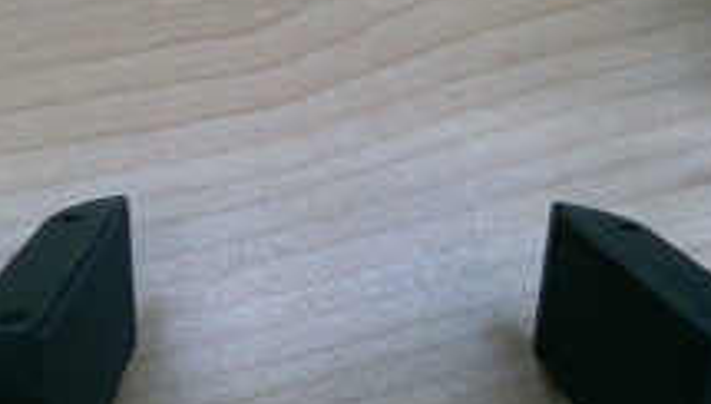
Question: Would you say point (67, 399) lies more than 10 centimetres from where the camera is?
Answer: no

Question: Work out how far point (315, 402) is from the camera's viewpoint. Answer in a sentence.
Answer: Its depth is about 10.7 centimetres.

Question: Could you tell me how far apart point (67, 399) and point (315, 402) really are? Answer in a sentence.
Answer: I get 4.7 centimetres.

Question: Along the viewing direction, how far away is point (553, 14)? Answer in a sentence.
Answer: I'd say 15.1 centimetres.

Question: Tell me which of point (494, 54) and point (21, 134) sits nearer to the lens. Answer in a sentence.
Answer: Point (21, 134) is closest.

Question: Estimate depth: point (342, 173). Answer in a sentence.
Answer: It's roughly 12.7 centimetres from the lens.

